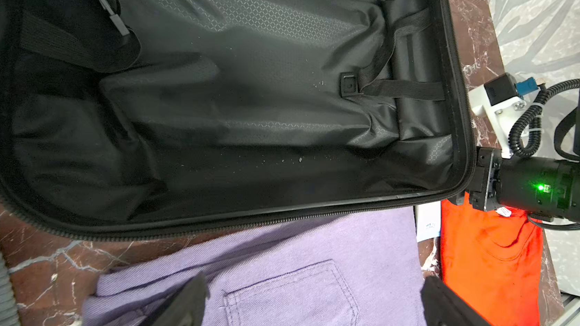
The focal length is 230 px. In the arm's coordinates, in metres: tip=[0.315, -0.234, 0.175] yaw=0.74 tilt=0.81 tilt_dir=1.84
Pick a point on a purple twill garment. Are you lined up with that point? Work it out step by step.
Purple twill garment: at (315, 285)
Spot straight below the gripper: (243, 248)
Gap right in the image ≈ 0.074 m
Gap up in the image ≈ -0.038 m
Image right, in the arm's axes = (cos(yaw), sin(yaw)) = (cos(0.74), sin(0.74)) = (0.738, 0.674)
Image up, in the arm's axes = (-sin(yaw), cos(yaw)) = (-0.674, 0.738)
Move = gap right * image right + gap up * image up = 0.074 * (0.738, 0.674) + (-0.038) * (-0.674, 0.738) = (0.080, 0.022) m
Goal = tip + move = (0.315, -0.234) + (0.080, 0.022) = (0.395, -0.212) m
Length of the move = sqrt(0.080^2 + 0.022^2) = 0.083 m
Lined up (within 0.02 m)? 0.083 >= 0.02, so no
